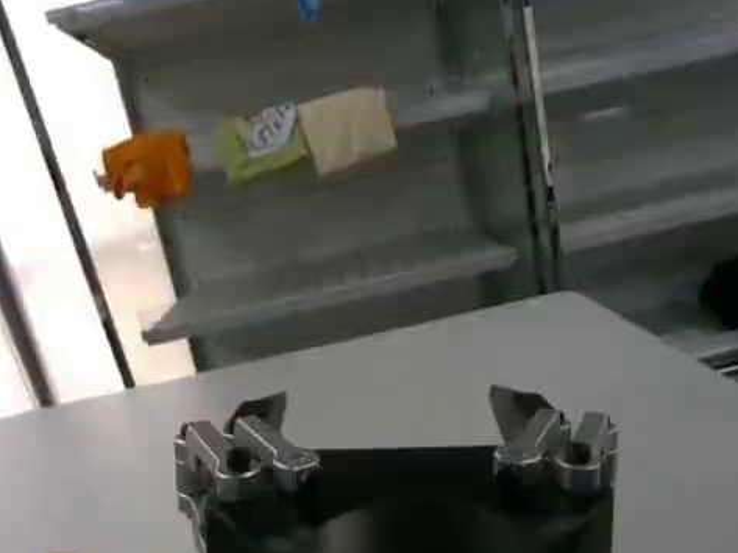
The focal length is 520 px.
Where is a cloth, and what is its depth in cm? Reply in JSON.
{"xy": [149, 163], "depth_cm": 111.4}
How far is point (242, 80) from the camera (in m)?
1.469
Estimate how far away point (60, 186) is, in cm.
103.6
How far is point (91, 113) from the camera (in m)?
1.630
